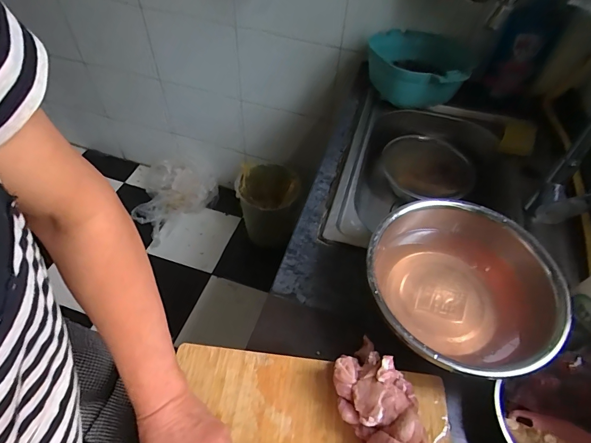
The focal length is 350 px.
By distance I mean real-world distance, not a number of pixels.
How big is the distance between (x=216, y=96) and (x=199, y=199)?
15.85 inches

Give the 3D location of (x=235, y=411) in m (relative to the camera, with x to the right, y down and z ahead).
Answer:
(-0.073, 0.233, 0.432)

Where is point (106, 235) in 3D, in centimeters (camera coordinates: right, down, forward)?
(-16.1, 1.2, 29.9)

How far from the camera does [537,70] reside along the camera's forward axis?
2.615 ft

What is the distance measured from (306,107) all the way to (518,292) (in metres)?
0.838

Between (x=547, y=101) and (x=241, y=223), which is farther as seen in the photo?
(x=241, y=223)

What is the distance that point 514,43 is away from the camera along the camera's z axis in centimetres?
79.2

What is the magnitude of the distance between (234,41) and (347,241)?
78.5 centimetres

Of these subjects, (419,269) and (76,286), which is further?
(419,269)

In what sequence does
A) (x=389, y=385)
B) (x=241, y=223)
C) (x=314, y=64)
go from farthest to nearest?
(x=241, y=223) → (x=314, y=64) → (x=389, y=385)

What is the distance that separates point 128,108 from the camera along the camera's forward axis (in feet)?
4.600

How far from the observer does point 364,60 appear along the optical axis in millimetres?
957

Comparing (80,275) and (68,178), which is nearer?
(68,178)

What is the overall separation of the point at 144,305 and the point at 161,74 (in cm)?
116.0

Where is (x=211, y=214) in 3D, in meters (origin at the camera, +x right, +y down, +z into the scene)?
(-0.355, -0.028, 1.491)

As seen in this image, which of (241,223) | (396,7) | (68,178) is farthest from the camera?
(241,223)

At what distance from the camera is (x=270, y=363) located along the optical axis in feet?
1.518

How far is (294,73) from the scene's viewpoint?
1.060 metres

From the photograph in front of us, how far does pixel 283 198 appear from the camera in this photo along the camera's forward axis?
1314 mm

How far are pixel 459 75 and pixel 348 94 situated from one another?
1.241 ft

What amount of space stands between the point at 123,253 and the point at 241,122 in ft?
3.418

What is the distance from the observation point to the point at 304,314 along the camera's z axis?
21.25 inches

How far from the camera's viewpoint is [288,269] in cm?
57.4
